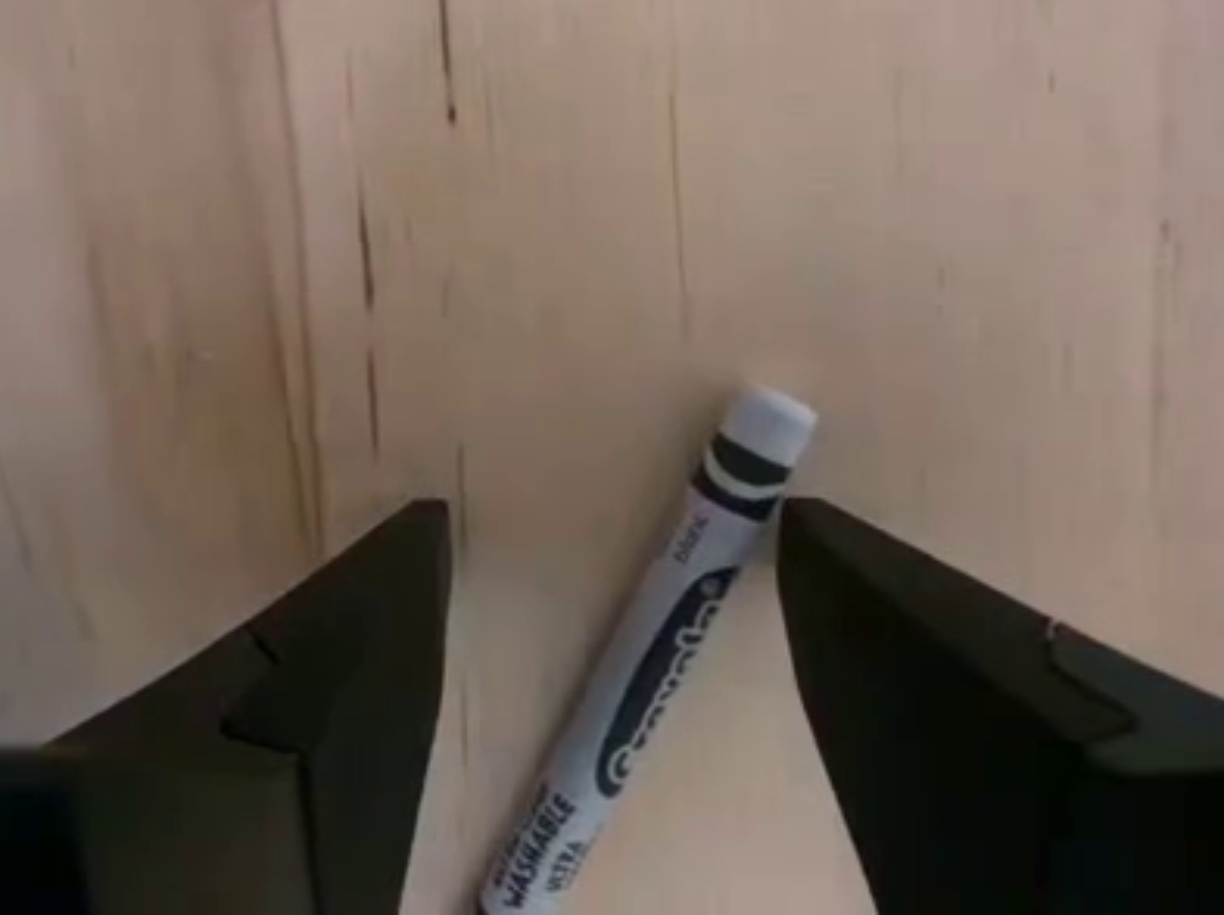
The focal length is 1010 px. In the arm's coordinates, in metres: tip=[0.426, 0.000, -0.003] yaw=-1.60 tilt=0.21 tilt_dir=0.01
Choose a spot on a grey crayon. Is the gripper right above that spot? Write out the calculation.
Grey crayon: at (668, 661)
Where the gripper would land: (630, 528)
Gap right in the image ≈ 0.003 m
Gap up in the image ≈ -0.014 m
Image right, in the arm's axes = (cos(yaw), sin(yaw)) = (cos(-1.60), sin(-1.60)) = (-0.029, -1.000)
Image up, in the arm's axes = (-sin(yaw), cos(yaw)) = (1.000, -0.029)
Move = gap right × image right + gap up × image up = 0.003 × (-0.029, -1.000) + (-0.014) × (1.000, -0.029) = (-0.014, -0.003) m
Target = tip + move = (0.426, 0.000) + (-0.014, -0.003) = (0.412, -0.003) m
Distance to move = √((-0.014)² + (-0.003)²) = 0.014 m
Lined up (within 0.02 m)? 0.014 < 0.02, so yes
